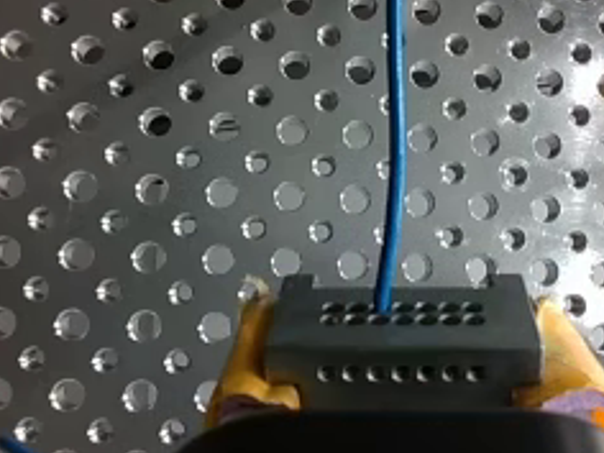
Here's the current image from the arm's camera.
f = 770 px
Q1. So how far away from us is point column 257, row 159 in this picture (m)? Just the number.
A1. 0.239

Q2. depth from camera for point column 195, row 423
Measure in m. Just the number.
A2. 0.231

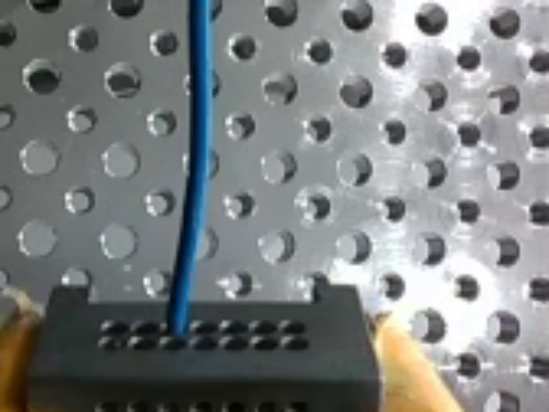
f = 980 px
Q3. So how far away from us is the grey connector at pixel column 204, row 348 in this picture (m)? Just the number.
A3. 0.122

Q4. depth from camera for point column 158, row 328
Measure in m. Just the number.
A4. 0.123

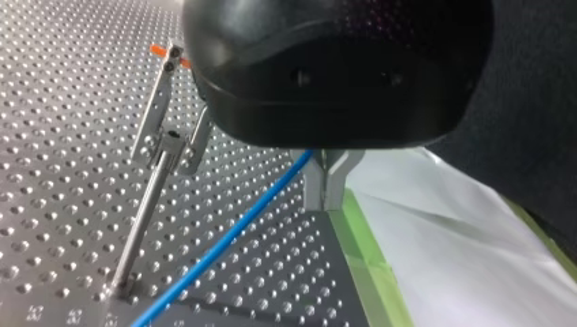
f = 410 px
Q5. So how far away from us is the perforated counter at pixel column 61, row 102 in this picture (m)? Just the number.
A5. 0.383

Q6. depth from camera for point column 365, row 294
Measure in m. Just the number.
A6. 0.363

